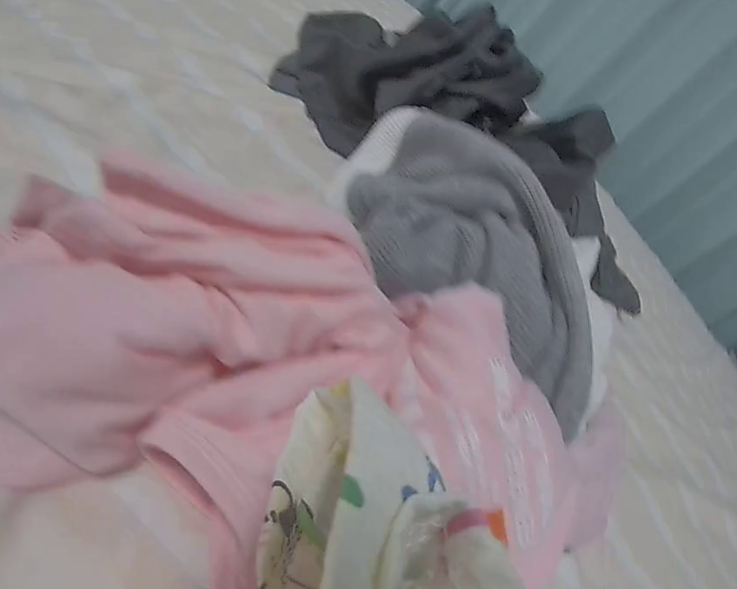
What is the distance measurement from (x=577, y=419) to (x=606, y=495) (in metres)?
0.064

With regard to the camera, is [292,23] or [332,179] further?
[292,23]

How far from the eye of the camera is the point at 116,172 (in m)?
0.150

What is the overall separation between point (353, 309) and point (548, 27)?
1.326 m

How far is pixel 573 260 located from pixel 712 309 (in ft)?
4.517

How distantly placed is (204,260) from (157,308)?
2.4cm

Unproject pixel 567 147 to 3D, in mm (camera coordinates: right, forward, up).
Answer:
(160, 359, 125)

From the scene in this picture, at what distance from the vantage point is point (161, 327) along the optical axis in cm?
13.9

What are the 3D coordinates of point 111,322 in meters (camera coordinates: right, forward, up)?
(-0.082, 0.132, -0.006)

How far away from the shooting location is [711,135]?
3.466 feet

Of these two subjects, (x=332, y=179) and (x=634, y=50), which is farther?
(x=634, y=50)

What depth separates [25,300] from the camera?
0.408 ft

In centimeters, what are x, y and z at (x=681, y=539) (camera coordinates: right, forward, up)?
(31.4, 34.5, -21.8)

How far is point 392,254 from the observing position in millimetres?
225

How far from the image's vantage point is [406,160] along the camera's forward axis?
0.997 ft

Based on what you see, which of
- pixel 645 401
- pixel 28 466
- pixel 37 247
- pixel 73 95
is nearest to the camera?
pixel 28 466

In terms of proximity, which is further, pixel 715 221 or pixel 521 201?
pixel 715 221

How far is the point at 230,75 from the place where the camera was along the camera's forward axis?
375mm

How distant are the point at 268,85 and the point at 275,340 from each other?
12.38 inches

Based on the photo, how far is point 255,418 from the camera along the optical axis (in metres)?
0.152

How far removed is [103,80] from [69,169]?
10.9 centimetres

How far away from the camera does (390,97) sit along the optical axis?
362 mm

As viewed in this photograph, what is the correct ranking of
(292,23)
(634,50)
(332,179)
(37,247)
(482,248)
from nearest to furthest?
1. (37,247)
2. (482,248)
3. (332,179)
4. (292,23)
5. (634,50)
